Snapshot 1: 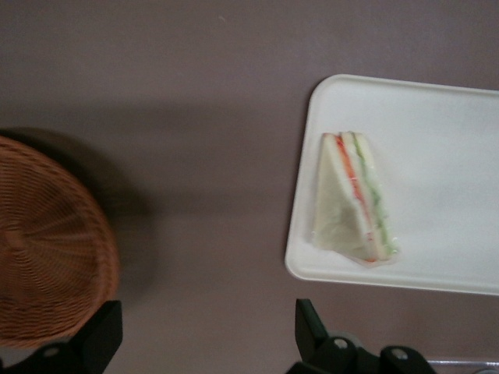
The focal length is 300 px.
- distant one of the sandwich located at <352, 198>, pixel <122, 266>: pixel <122, 266>
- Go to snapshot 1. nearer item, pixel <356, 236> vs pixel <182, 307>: pixel <356, 236>
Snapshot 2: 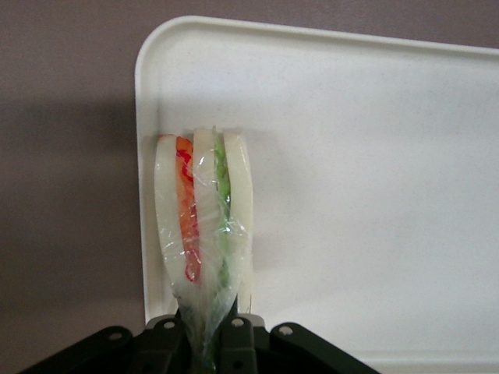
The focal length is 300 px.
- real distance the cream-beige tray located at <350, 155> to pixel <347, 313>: 134 mm
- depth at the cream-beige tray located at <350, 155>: 210 mm
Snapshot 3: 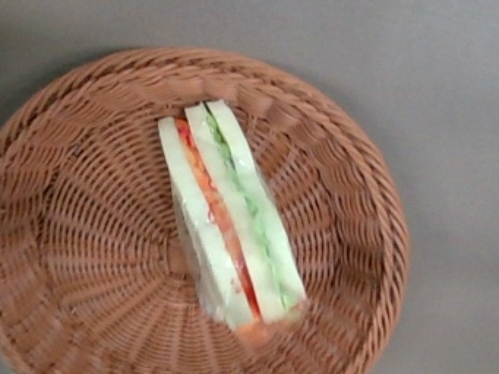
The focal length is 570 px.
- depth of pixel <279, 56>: 383 mm
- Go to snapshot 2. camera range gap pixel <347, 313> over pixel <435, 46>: 62 mm
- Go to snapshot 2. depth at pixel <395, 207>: 225 mm
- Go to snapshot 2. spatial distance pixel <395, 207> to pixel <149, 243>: 182 mm
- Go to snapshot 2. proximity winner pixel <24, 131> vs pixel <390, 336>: pixel <24, 131>
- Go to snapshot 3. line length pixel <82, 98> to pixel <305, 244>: 181 mm
